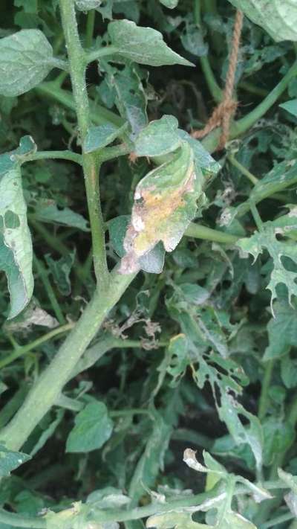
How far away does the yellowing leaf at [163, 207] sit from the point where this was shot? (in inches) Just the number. 16.4
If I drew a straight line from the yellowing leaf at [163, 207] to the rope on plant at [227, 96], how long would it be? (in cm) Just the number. 16.3
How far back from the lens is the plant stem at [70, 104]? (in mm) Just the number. 535
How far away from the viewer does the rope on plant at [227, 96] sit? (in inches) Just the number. 22.0
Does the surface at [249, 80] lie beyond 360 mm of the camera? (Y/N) Y
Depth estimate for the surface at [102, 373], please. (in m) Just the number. 0.743
